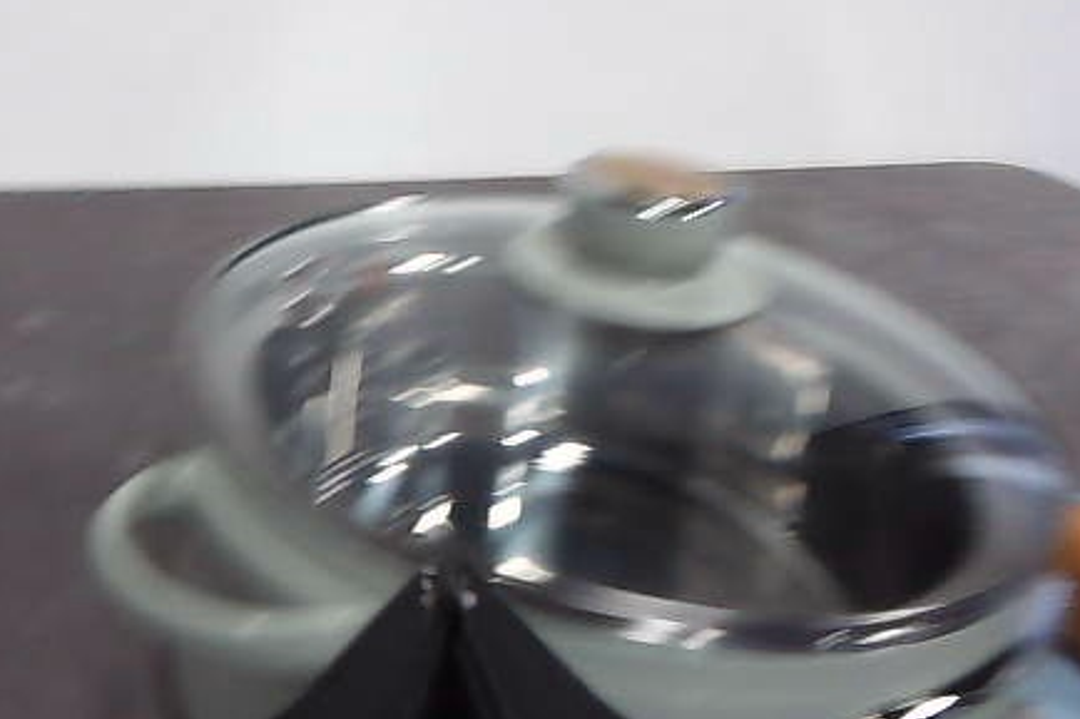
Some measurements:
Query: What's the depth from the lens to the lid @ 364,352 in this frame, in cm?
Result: The depth is 36.2 cm.
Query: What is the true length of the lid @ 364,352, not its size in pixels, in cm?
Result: Around 24.3 cm long.
